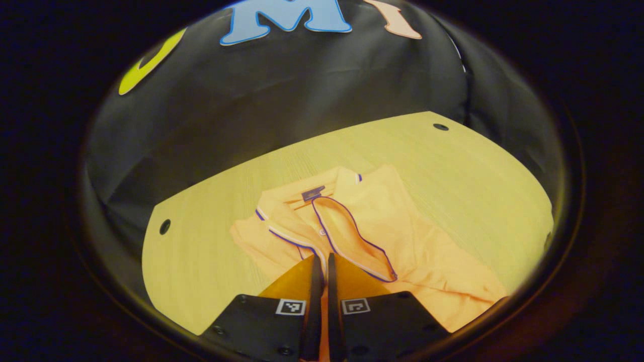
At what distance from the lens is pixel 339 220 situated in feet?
0.679

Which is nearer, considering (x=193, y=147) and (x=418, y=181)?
(x=418, y=181)

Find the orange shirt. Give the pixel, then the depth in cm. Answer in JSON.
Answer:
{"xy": [402, 241], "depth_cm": 16.9}

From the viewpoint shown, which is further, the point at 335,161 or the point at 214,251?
the point at 335,161

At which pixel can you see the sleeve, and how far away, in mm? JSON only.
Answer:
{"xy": [289, 240], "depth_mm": 187}

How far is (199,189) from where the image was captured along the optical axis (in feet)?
1.147

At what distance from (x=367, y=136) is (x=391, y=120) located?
0.155 m

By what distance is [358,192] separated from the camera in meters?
0.241

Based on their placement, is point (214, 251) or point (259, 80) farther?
point (259, 80)

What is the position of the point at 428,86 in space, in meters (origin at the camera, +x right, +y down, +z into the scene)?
(0.423, -0.443, 0.413)

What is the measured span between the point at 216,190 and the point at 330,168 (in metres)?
0.276

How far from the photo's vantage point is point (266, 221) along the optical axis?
0.221m

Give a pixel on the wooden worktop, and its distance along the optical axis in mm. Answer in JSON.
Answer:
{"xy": [452, 166], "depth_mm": 259}

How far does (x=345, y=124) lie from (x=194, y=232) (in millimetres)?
509

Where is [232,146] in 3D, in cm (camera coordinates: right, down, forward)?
(-24.4, -11.8, 38.2)

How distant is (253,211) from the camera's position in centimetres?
26.2

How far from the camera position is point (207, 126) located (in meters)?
0.313

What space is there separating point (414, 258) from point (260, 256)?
195 mm

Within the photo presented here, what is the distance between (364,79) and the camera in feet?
1.191

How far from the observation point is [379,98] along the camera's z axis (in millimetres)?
420
